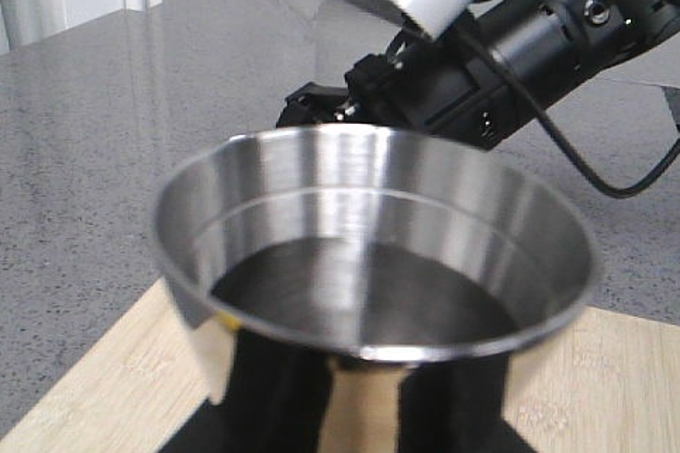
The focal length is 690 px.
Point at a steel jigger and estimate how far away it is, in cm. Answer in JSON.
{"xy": [359, 273], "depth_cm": 9.6}
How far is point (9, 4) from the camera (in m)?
0.690
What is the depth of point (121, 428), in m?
0.258
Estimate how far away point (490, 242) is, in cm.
9.1
